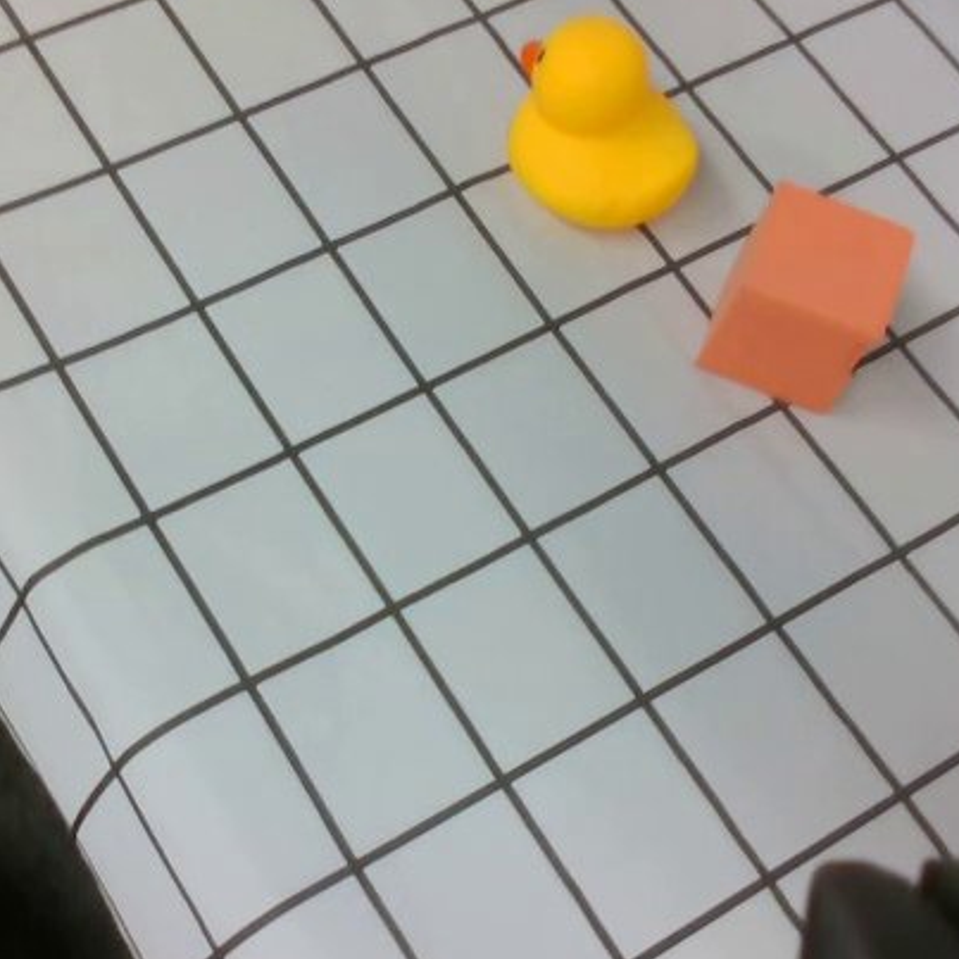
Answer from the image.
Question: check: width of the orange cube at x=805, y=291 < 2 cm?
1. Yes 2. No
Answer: 2.

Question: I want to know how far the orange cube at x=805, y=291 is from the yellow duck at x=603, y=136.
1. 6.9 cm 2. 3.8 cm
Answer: 1.

